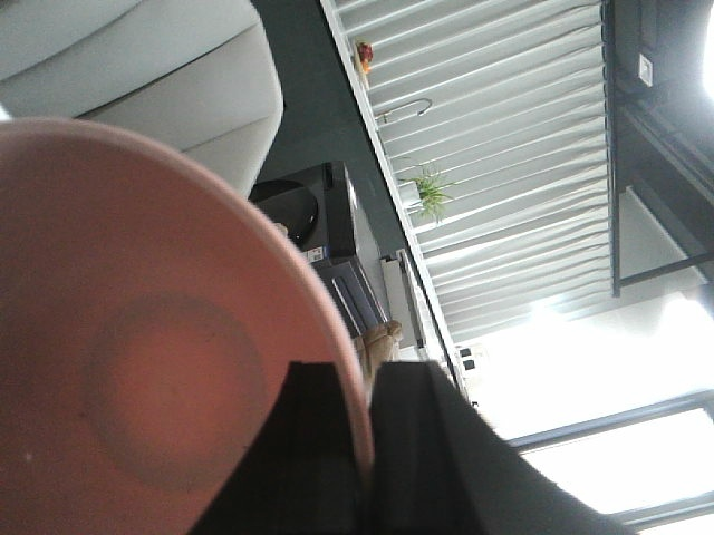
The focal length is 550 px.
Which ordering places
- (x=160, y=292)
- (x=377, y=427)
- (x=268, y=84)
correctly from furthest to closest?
1. (x=268, y=84)
2. (x=160, y=292)
3. (x=377, y=427)

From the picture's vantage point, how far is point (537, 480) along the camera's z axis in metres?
0.07

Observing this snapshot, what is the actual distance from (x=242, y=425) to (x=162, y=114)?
36.50 inches

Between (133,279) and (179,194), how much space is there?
0.04 meters

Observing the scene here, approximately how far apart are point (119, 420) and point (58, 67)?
891 millimetres

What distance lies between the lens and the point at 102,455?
0.534ft

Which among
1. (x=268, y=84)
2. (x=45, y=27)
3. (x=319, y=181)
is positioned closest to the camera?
(x=45, y=27)

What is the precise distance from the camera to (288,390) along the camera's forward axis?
0.10 metres

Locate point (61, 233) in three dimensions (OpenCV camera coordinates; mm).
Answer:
(-76, -6, 145)

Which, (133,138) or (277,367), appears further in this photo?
(277,367)

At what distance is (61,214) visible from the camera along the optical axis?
0.14 m

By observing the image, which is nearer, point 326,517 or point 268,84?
point 326,517

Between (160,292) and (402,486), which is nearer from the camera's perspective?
(402,486)

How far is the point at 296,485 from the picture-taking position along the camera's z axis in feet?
0.26

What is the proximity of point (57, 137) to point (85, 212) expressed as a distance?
27 millimetres

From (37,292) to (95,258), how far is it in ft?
0.06

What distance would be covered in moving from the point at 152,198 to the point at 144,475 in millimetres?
84

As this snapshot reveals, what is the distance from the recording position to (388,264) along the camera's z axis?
2.45 m

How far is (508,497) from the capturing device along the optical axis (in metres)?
0.07

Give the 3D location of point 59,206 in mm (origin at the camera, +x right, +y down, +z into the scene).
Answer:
(-73, -12, 137)

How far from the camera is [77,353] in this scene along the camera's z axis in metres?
0.16

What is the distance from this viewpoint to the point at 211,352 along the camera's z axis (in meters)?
0.16

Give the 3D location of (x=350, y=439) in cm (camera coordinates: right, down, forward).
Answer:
(0.0, 3.0, 8.9)
